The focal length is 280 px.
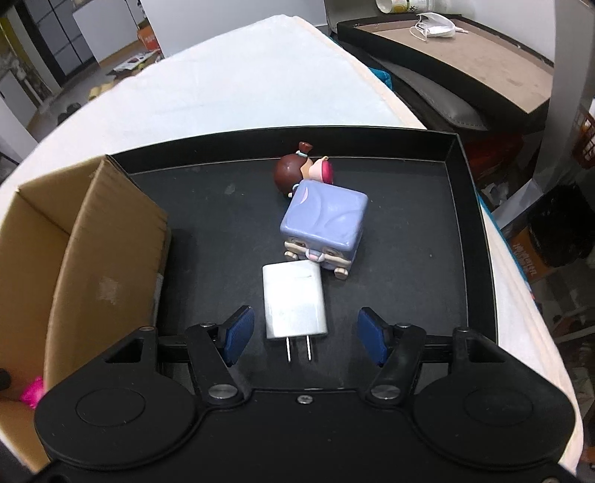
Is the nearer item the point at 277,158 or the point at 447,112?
the point at 277,158

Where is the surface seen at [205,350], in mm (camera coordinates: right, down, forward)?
(-30, 32, 75)

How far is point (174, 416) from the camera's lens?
0.044 meters

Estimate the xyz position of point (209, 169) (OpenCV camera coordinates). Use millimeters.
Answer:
(-90, -70, 242)

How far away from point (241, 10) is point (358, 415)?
1.580 meters

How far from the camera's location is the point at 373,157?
8.80 inches

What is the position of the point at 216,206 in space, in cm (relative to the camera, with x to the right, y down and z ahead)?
(-7.5, -3.2, 22.3)

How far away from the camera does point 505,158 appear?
46.7cm

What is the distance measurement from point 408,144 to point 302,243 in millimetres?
126

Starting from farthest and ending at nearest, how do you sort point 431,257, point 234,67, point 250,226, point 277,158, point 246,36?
point 246,36
point 234,67
point 277,158
point 250,226
point 431,257

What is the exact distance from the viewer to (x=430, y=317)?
0.168 m

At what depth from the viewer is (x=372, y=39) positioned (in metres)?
0.335

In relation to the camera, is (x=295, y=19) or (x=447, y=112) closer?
(x=447, y=112)

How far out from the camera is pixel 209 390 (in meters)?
0.056

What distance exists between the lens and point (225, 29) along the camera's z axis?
3.501 ft

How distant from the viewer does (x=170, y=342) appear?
0.083m

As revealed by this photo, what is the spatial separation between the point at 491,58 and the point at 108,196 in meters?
0.630

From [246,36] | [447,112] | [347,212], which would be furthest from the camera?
[246,36]

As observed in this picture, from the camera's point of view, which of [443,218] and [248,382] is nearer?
[248,382]

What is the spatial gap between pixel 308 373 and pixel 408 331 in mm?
98

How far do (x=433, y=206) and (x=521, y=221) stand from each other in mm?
410

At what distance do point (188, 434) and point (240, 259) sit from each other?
16.3cm

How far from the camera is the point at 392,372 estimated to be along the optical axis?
0.064 m
